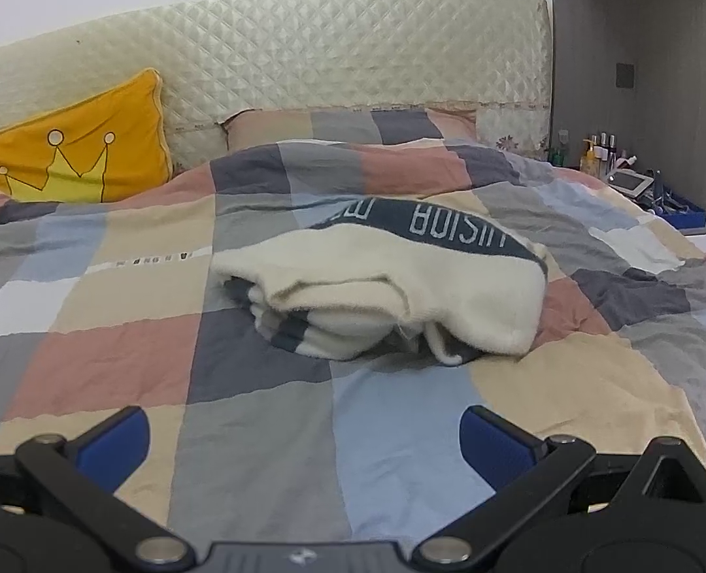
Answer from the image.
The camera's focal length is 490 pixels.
Prompt: Looking at this photo, what's the depth of pixel (327, 190)? No need to be exact. Reply in plain English.
Response: 1065 mm, roughly.

Prompt: How far are pixel (197, 200) and pixel (67, 152) from each other? No need to be exact. Reply in plain English.
Response: I get 465 mm.

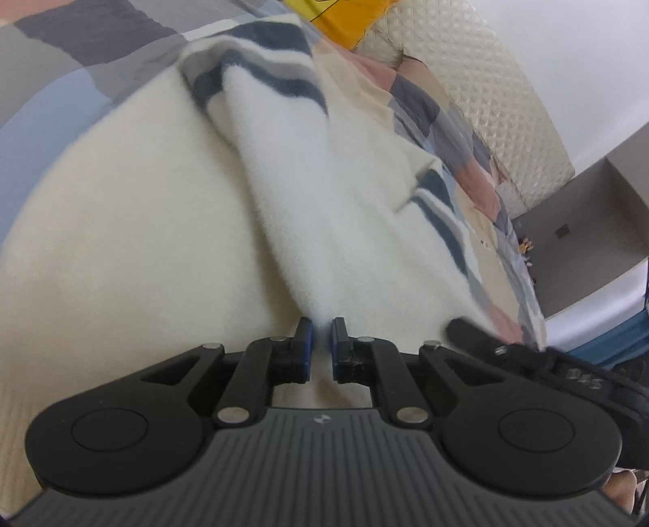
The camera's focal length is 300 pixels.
Prompt: Looking at this photo, what's the depth of pixel (136, 91)? No need to be exact. Reply in plain English.
Response: 199 mm, roughly.

Prompt: How far are pixel (162, 228) and pixel (136, 91) from each other? No need to be exact. Reply in plain English.
Response: I get 152 mm.

